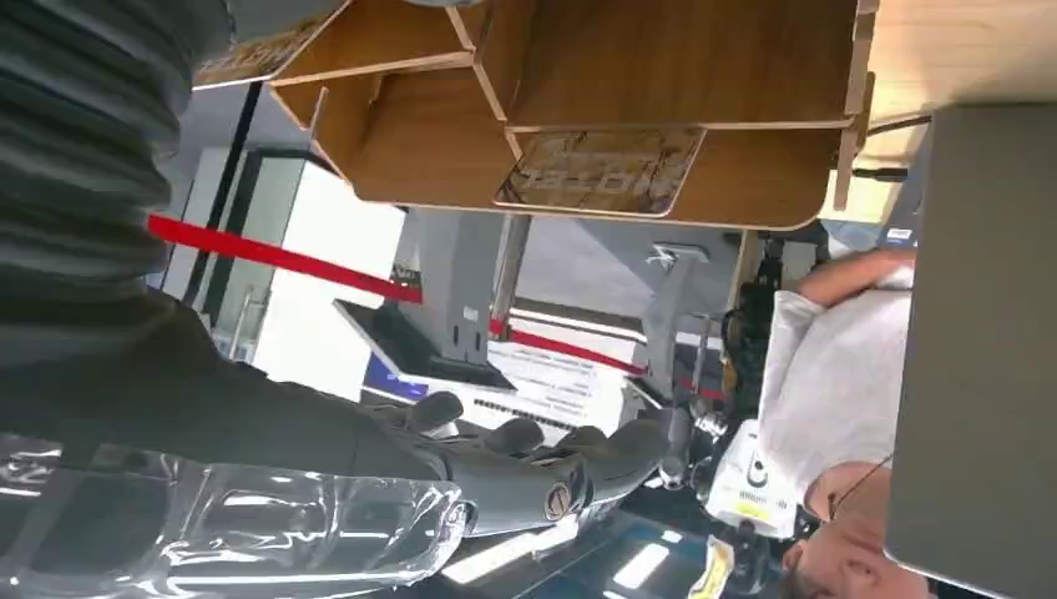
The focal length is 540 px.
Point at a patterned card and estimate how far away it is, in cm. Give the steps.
Location: (603, 171)
Endpoints: (510, 171), (688, 171)
Apparent size = 688 - 510 = 178 px
Real size: about 5.3 cm
Distance = focal length * real size / apparent size = 540 * 5.3 / 178 = 16.1 cm
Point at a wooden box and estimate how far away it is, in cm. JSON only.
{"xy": [648, 75], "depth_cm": 16.0}
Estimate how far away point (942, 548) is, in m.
0.196
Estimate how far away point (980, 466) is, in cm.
20.6
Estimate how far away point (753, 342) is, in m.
1.926
